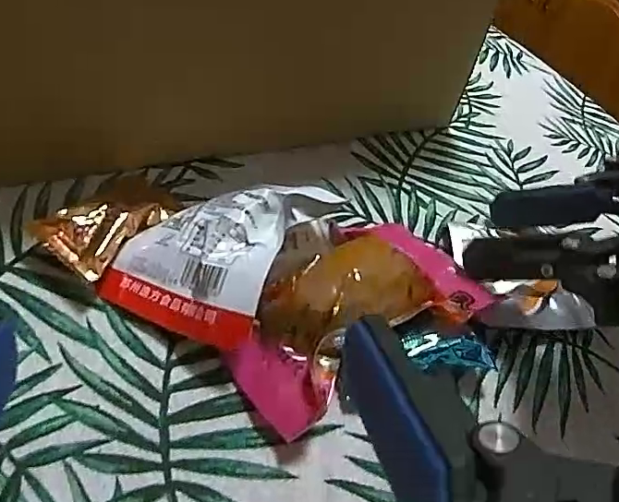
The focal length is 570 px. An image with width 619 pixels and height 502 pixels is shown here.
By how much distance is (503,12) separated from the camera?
150.0cm

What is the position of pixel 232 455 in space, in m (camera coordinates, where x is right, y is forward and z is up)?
(-0.022, 0.174, -0.066)

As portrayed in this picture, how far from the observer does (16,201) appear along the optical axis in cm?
21.8

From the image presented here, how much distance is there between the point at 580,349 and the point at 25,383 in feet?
0.757

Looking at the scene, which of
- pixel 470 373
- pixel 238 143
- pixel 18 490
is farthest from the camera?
pixel 238 143

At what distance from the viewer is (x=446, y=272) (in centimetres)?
23.2

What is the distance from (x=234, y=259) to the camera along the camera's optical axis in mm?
187

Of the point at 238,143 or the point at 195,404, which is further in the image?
the point at 238,143

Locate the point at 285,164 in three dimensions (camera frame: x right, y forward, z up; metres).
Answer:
(-0.011, 0.278, 0.042)

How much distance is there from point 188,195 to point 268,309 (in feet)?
0.282

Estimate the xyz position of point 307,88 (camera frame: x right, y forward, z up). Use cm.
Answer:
(0.0, 25.8, 7.5)

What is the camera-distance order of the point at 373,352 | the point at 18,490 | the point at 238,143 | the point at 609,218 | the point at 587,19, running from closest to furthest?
1. the point at 373,352
2. the point at 18,490
3. the point at 238,143
4. the point at 609,218
5. the point at 587,19

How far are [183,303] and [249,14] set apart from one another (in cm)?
11.5

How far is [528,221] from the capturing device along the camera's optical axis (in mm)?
261

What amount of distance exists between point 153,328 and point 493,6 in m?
0.234

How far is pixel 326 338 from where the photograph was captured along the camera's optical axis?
17.9 centimetres

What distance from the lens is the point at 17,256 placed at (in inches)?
7.86

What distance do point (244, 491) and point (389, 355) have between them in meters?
0.088

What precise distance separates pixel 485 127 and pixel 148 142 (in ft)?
0.721

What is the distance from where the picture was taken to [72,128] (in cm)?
21.4

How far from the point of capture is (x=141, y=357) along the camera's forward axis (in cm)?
18.8

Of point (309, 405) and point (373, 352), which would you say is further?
point (309, 405)

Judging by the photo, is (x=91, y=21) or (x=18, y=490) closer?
(x=18, y=490)
